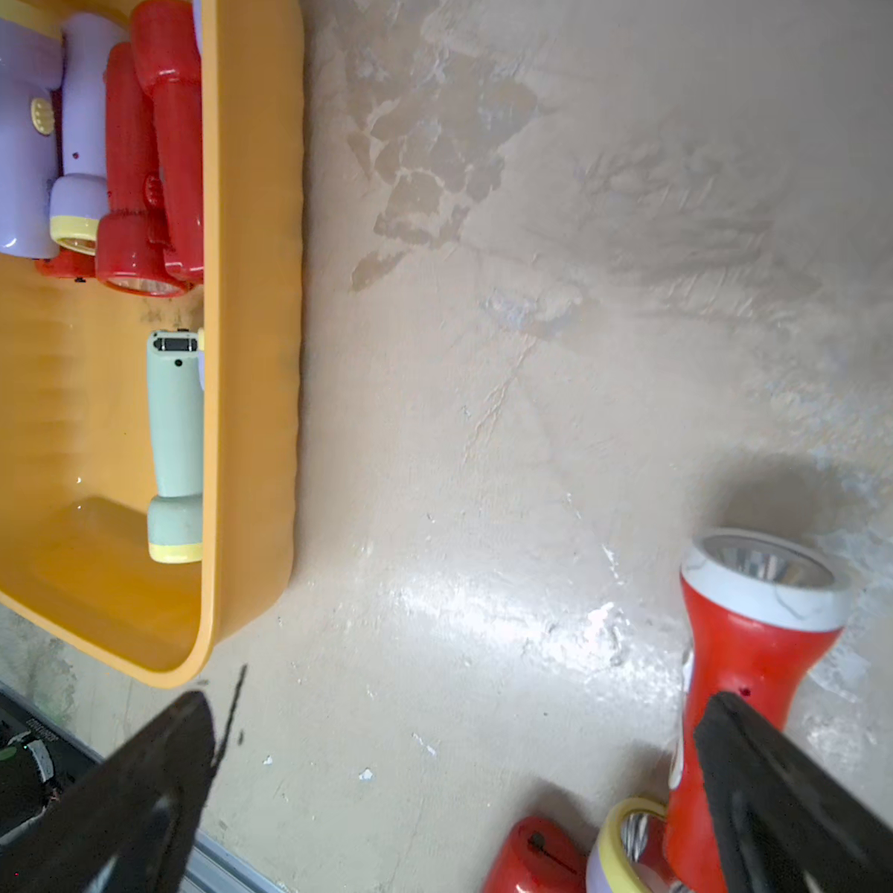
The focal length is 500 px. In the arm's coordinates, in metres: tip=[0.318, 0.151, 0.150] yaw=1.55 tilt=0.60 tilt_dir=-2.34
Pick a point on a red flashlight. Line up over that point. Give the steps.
Red flashlight: at (176, 113)
Spot straight below the gripper: (603, 549)
Error right in the image ~ -0.206 m
Error up in the image ~ 0.192 m
Image right, in the arm's axes = (cos(yaw), sin(yaw)) = (cos(1.55), sin(1.55)) = (0.021, 1.000)
Image up, in the arm's axes = (-sin(yaw), cos(yaw)) = (-1.000, 0.021)
Move = error right * image right + error up * image up = -0.206 * (0.021, 1.000) + 0.192 * (-1.000, 0.021) = (-0.196, -0.202) m
Target = tip + move = (0.318, 0.151) + (-0.196, -0.202) = (0.122, -0.051) m
Length of the move = sqrt((-0.196)**2 + (-0.202)**2) = 0.281 m
Lined up to begin with (within 0.02 m)? 0.281 >= 0.02, so no
